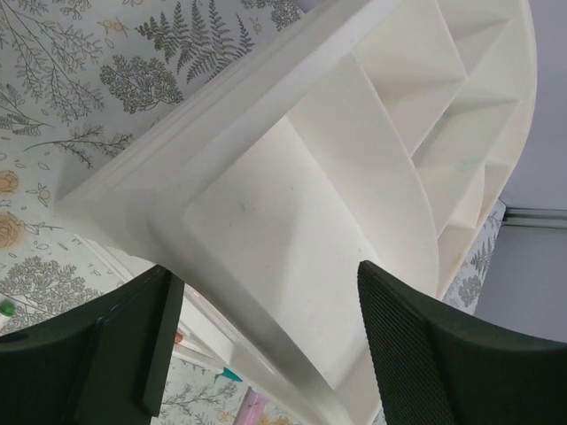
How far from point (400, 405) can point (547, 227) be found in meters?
0.756

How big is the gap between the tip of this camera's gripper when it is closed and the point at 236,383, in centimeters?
32.5

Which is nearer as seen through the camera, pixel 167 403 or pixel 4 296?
pixel 4 296

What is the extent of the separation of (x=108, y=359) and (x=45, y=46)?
1.068ft

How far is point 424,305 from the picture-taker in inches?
3.79

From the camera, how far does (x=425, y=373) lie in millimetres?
83

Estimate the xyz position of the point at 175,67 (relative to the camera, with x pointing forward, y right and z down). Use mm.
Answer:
(369, -105, -141)

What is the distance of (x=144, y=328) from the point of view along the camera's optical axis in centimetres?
10.3

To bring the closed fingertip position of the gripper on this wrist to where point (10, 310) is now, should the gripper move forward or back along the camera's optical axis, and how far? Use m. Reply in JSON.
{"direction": "forward", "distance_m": 0.150}

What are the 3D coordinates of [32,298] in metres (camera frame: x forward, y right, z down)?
(0.310, -0.210, 0.072)

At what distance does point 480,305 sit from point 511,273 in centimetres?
8.3

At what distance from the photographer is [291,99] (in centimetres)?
12.1

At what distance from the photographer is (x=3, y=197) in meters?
0.297

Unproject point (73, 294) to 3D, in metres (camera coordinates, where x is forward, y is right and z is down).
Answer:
(0.328, -0.184, 0.072)

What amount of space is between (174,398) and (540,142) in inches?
22.08

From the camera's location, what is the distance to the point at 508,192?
695 millimetres

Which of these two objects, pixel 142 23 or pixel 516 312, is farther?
pixel 516 312

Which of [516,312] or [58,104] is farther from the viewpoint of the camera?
[516,312]

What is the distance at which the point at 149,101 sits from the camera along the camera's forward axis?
0.356m

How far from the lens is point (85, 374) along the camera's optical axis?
70mm

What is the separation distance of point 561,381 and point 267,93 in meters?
0.098

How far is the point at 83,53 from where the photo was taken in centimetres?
32.4

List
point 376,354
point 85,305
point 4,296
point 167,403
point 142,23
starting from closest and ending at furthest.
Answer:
point 85,305
point 376,354
point 4,296
point 142,23
point 167,403

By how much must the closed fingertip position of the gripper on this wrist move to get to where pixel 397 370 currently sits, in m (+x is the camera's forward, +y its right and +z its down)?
(-0.048, 0.036, 0.022)

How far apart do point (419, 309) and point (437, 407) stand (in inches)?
0.89

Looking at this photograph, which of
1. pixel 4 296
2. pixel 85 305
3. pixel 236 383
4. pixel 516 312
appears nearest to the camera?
pixel 85 305

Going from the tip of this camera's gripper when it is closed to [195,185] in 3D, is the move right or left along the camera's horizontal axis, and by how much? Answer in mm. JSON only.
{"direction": "left", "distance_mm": 18}
